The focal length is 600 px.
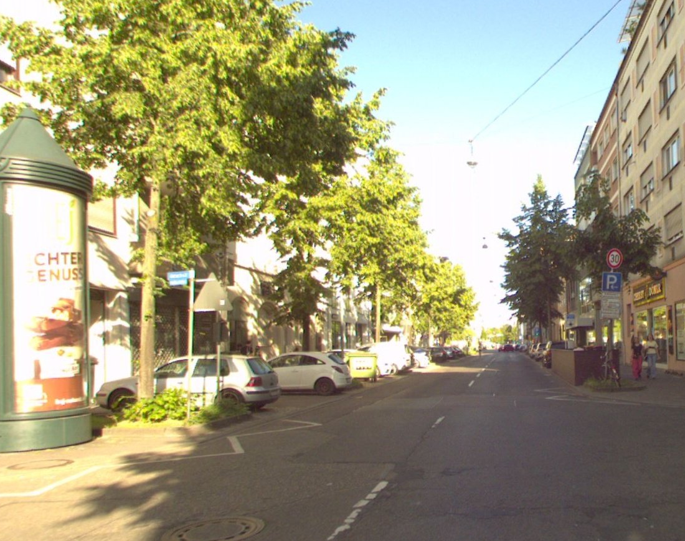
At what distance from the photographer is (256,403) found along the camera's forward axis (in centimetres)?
1496

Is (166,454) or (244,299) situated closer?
(166,454)

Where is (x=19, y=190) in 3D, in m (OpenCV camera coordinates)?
(-4.59, -1.11, 10.83)

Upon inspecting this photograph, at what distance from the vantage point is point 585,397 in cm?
1658

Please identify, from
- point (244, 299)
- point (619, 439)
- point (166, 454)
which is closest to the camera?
point (619, 439)

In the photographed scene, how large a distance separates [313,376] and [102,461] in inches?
441

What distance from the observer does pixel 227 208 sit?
462 inches

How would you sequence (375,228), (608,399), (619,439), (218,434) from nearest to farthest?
(619,439) < (218,434) < (608,399) < (375,228)

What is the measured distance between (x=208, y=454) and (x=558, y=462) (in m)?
5.59

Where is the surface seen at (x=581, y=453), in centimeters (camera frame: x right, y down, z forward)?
(329, 249, 767)

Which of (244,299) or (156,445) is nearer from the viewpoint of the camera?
(156,445)

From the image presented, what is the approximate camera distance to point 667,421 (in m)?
10.4

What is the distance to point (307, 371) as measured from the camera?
20550 millimetres

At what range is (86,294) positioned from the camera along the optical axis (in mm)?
11537

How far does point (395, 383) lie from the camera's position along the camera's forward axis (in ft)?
90.3

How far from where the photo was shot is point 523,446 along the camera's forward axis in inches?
339

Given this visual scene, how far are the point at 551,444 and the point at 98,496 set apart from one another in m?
5.83

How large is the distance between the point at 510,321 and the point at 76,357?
50.0 meters

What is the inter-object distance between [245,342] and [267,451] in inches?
864

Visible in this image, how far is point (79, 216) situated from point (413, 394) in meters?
11.9

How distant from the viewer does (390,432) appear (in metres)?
10.9

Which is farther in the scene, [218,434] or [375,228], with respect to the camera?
[375,228]

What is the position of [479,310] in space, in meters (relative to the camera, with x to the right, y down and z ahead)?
(17.98, 4.99, 76.92)
